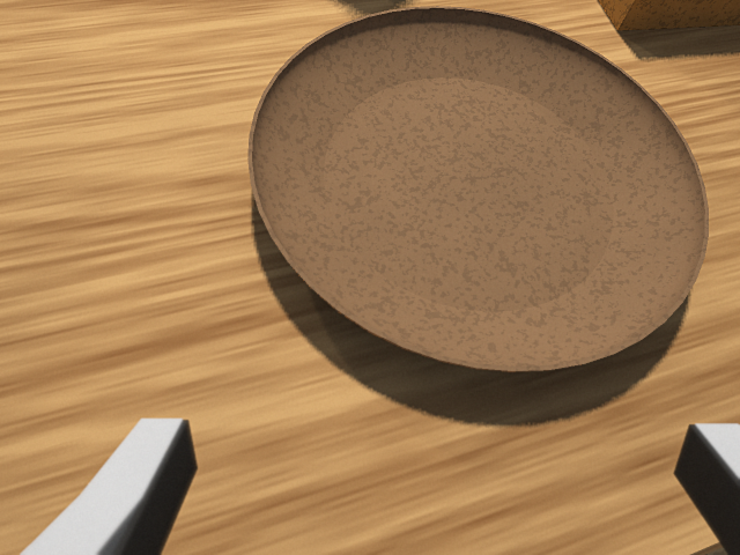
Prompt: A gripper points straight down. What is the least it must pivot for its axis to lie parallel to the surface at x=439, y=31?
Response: 55°

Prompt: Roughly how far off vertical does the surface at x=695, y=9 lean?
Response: 0°

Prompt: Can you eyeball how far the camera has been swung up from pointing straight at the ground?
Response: 29°

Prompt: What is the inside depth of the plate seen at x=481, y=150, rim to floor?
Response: 1.8 centimetres

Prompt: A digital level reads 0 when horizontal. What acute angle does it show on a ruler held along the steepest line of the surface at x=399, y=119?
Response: 0°

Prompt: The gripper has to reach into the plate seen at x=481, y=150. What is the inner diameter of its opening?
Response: 18.2 centimetres

